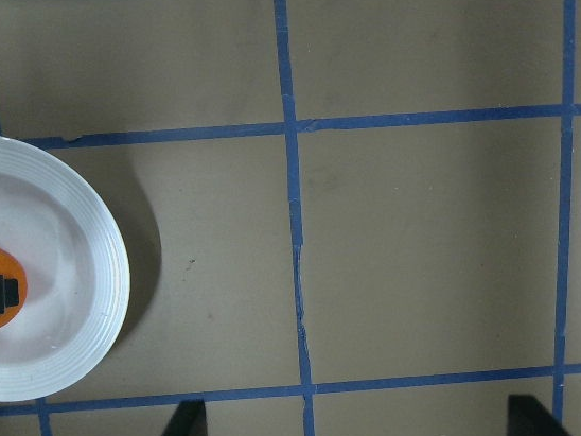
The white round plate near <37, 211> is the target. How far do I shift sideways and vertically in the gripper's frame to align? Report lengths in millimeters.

Shift 248 mm left and 45 mm up.

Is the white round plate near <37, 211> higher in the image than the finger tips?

Yes.

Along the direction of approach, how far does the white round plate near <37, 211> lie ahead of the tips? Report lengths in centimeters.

26.0 cm more.

